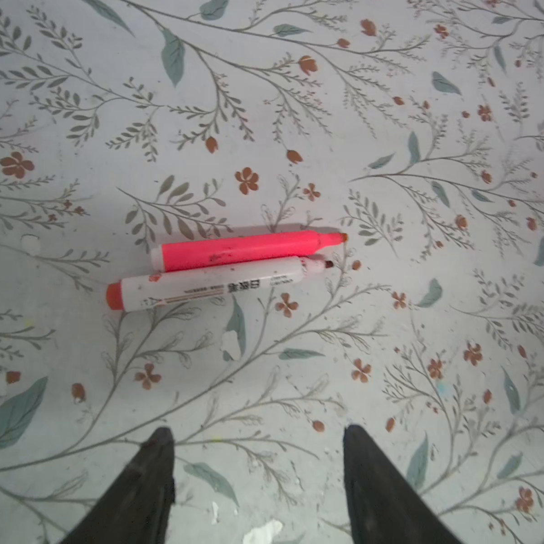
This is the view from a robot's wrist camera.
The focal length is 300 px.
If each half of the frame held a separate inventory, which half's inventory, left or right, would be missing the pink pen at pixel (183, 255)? Right
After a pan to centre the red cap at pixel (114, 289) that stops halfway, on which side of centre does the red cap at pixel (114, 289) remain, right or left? Left
